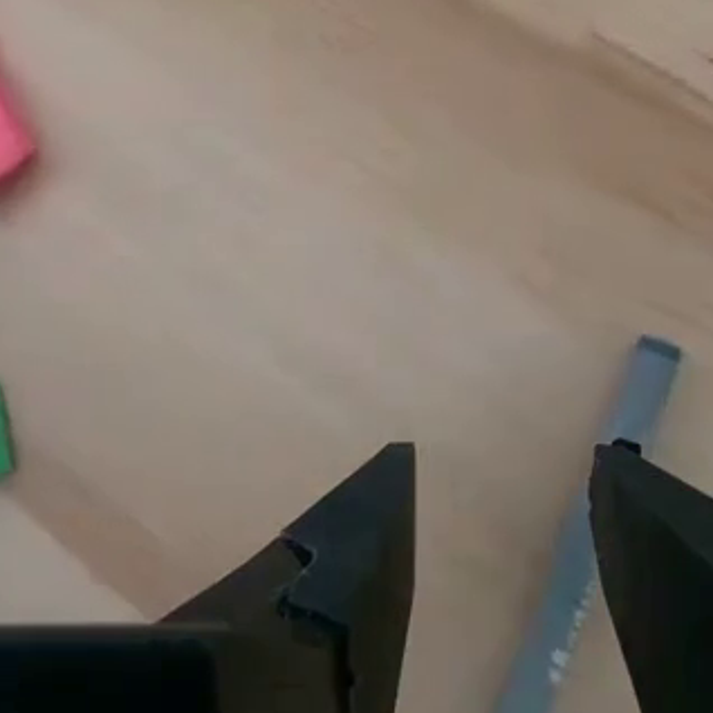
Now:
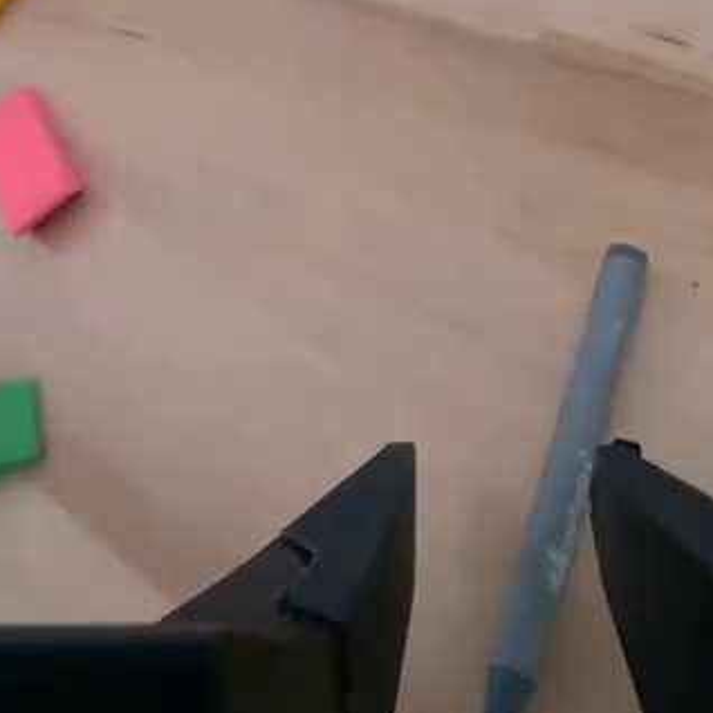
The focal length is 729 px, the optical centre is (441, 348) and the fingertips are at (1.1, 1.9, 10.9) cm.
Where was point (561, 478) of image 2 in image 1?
[569, 577]
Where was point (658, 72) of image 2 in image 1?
out of view
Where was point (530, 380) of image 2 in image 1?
[544, 456]
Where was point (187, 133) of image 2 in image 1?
[151, 94]
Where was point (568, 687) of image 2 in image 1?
out of view
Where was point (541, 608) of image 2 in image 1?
[541, 698]
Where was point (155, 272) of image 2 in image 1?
[122, 269]
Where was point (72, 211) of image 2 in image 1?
[18, 179]
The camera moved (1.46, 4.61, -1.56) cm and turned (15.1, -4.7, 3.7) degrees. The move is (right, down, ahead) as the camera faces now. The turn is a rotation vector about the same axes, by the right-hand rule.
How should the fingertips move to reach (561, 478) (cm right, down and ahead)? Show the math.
In image 1: (569, 577)
Lens distortion: small
Corrected for the turn = (569, 577) rotated by (-15.1, 4.7, -3.7) degrees = (677, 808)
Shift in y = 808 - 478 = 330 px
Pixels from centre = 808 - 348 = 460 px
Depth = (focal length * move down - pixels from centre * move ahead) / shift = (729 * 4.61 - 460 * (-1.56)) / 330 = (3360.69 - (-717.6)) / 330 = 4078.29 / 330 = 12.4 cm
Right of the camera = (x - centre x) * depth / focal length = (561 - 441) * 12.4 / 729 = 2.0 cm
Down from the camera = (y - centre y) * depth / focal length = (478 - 348) * 12.4 / 729 = 2.2 cm
Offset = (right, down, depth) - fingertips = (2.0, 2.2, 12.4) - (1.1, 1.9, 10.9) = (0.9, 0.3, 1.5) cm
Would closing now pinch that exact spot? maybe
